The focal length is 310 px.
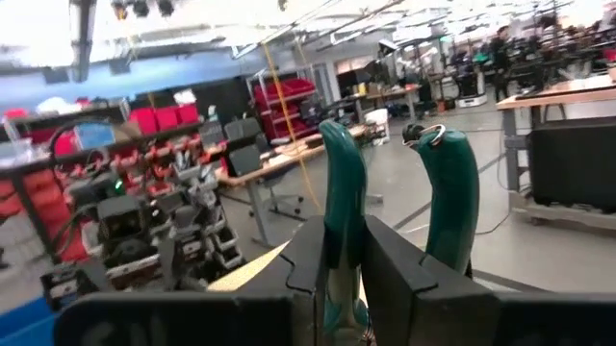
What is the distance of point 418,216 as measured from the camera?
8.882 feet

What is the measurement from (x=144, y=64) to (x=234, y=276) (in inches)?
178.19

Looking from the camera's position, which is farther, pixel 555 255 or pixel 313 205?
pixel 313 205

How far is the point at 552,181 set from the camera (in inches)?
76.55

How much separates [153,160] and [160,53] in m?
3.147

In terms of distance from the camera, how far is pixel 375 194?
3.411 meters

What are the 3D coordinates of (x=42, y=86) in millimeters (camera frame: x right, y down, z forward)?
(-3324, -1094, 3827)

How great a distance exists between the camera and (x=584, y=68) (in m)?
2.572

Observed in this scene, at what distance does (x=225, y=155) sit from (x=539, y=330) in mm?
2316

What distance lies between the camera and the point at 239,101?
490.9cm

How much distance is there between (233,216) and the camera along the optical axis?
3.690 m

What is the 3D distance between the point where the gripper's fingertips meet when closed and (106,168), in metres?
0.483

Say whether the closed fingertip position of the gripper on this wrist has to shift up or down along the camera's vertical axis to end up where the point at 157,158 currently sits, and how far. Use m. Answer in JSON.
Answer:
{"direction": "up", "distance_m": 0.126}

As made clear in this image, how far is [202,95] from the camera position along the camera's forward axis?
462.3 centimetres

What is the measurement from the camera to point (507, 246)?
6.686ft

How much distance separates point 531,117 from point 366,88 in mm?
3356

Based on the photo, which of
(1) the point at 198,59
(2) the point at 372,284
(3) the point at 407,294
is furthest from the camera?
(1) the point at 198,59

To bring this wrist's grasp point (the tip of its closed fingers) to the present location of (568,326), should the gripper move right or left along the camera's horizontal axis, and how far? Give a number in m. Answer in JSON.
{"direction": "right", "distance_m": 0.018}

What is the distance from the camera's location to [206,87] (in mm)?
4658

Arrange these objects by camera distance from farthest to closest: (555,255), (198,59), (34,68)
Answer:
(198,59) > (34,68) > (555,255)

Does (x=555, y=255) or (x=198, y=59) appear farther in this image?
(x=198, y=59)

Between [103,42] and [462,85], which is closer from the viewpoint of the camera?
[103,42]

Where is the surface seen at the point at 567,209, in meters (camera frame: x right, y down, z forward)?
(1.604, 0.214, 1.915)

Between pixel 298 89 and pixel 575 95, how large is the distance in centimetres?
370.4

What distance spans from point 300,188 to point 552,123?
107.62 inches

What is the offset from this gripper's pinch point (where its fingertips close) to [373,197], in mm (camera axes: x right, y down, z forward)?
(677, 226, 3226)

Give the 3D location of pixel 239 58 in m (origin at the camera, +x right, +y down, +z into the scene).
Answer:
(-1.130, -1.867, 4.954)
